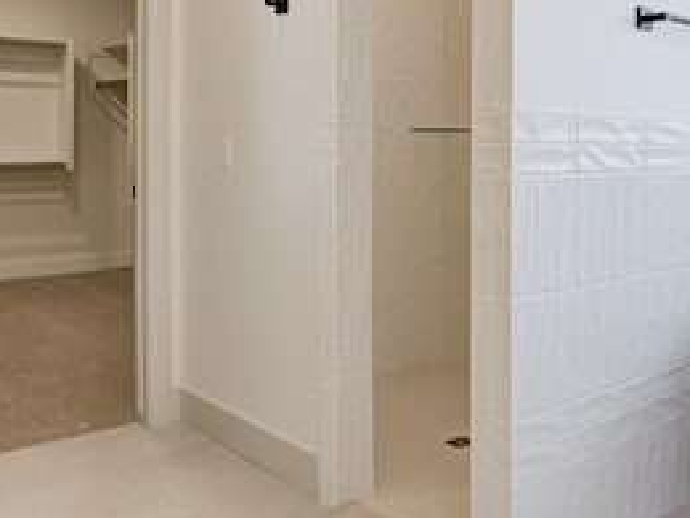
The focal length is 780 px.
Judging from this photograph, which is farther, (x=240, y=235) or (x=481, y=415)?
(x=240, y=235)

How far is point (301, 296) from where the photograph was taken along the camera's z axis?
2.66 metres

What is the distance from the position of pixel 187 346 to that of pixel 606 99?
6.69 ft

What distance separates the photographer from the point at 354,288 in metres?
2.54

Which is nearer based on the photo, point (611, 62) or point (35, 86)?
point (611, 62)

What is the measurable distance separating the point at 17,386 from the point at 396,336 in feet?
5.41

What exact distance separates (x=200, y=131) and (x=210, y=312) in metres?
0.69

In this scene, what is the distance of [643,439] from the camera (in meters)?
2.17

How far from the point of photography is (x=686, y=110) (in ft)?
7.11

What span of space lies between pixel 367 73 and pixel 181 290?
52.3 inches

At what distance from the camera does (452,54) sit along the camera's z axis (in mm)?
3802

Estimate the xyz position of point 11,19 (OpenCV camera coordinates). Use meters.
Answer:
(-2.42, -1.84, 6.51)

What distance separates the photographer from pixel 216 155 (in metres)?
3.09

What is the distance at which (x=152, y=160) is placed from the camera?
10.8 ft

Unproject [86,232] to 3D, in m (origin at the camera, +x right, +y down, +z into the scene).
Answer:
(-2.09, -0.28, 7.42)

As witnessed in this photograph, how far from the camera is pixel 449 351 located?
158 inches

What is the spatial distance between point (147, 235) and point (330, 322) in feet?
3.60

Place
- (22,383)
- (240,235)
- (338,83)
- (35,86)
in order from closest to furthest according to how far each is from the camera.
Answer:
(338,83), (240,235), (22,383), (35,86)

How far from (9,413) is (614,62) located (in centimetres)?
281

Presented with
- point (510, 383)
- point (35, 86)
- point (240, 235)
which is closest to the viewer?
point (510, 383)

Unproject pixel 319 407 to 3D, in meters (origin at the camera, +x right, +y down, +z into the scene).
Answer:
(-0.05, 0.45, 2.60)

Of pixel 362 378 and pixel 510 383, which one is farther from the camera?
pixel 362 378

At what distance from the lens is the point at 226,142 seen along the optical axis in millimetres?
3020
